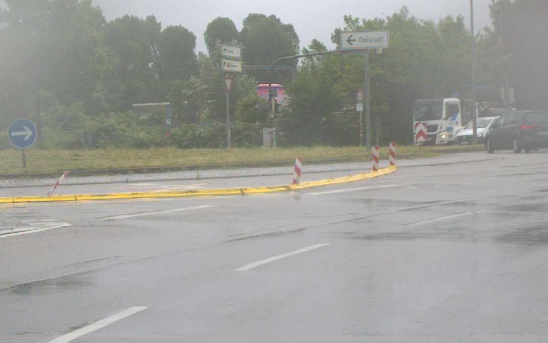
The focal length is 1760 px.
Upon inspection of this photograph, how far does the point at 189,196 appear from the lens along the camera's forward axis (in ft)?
92.1

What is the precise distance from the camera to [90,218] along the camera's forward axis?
2311cm

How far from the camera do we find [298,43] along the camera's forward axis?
150 ft

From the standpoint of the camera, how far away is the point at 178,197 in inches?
1105

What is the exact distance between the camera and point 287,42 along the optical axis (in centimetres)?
4572

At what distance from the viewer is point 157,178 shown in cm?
3318
